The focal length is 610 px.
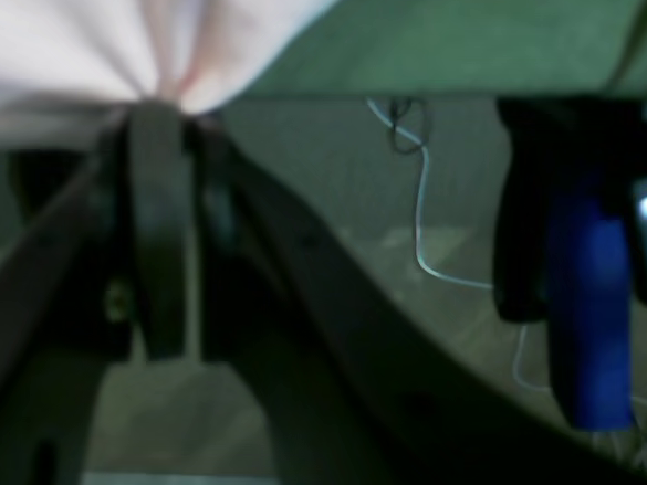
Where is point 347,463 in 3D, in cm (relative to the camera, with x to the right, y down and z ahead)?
(0.2, 2.3, 6.8)

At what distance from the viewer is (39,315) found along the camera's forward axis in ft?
0.22

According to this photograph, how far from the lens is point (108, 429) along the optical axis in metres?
1.09

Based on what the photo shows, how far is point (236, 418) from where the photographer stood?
110.9 centimetres

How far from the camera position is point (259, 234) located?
0.09 meters

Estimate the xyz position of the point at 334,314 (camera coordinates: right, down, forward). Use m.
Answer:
(0.001, 0.008, 0.073)

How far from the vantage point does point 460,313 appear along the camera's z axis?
3.430 feet

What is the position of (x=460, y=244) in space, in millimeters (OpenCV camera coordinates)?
(195, 0, 982)

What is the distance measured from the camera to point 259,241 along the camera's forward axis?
87 mm

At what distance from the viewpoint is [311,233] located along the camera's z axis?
0.09 meters

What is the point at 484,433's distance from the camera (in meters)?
0.06

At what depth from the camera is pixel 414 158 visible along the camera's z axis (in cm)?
90.2
